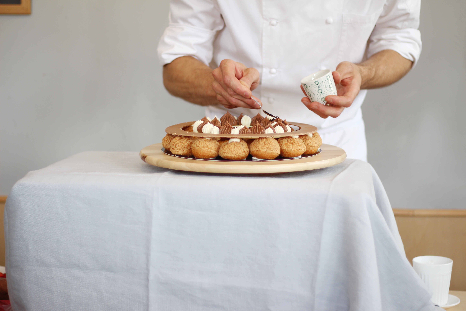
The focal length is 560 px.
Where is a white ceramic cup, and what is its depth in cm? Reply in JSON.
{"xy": [435, 276], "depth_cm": 129.4}
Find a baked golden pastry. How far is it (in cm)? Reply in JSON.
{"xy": [234, 149], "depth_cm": 97.9}
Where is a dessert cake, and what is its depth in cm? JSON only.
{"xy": [241, 141], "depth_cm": 99.5}
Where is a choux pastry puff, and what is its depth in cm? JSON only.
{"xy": [265, 148], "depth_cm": 97.6}
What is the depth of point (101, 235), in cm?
94.6
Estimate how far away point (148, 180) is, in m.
0.954
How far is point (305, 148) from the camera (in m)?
1.012
